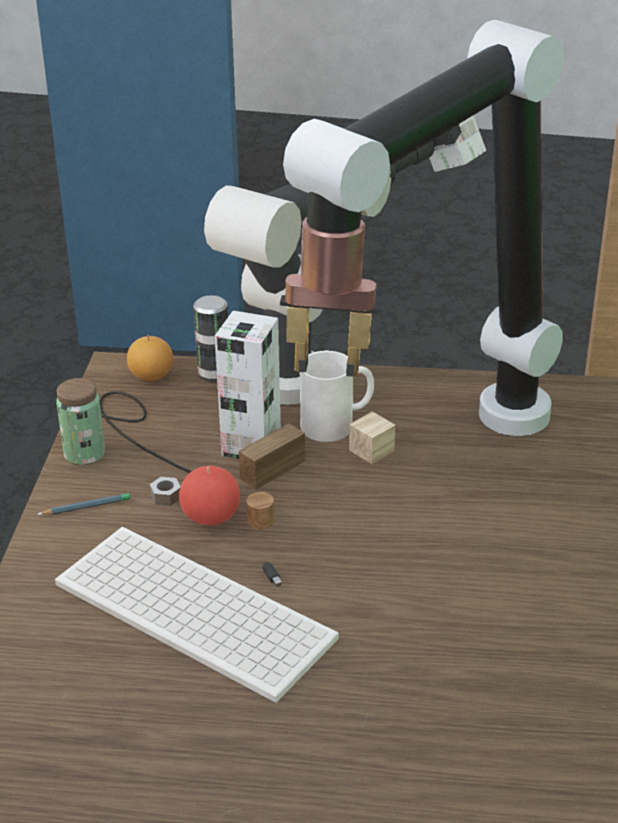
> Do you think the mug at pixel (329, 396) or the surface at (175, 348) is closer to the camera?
mug at pixel (329, 396)
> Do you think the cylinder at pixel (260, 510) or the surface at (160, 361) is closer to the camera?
cylinder at pixel (260, 510)
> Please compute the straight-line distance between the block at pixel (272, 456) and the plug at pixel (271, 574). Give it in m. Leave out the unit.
0.22
